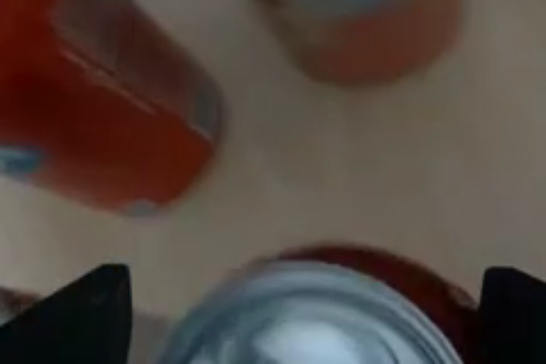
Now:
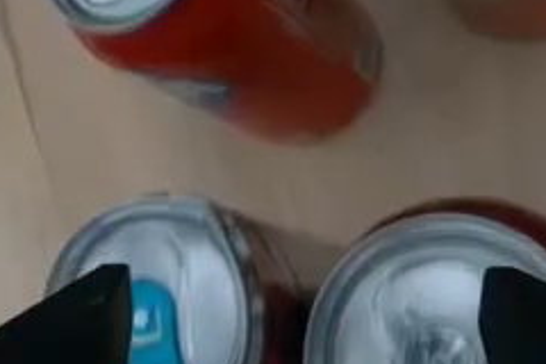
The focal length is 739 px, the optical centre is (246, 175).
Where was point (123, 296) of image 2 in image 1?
on the gripper
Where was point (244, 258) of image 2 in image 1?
hidden
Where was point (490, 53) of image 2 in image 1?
[333, 102]
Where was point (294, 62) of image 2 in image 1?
[110, 120]
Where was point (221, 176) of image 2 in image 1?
[71, 257]
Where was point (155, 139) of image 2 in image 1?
out of view
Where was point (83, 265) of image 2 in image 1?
out of view
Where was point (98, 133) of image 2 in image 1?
out of view
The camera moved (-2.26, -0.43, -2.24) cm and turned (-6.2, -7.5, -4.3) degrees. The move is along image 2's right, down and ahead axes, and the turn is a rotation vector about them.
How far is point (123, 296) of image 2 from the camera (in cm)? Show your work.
Match in image 1: it moves with the camera, so can't triangulate
Depth ≈ 10.0 cm
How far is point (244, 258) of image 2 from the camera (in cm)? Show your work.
Match in image 1: hidden, so can't triangulate
Depth ≈ 14.6 cm
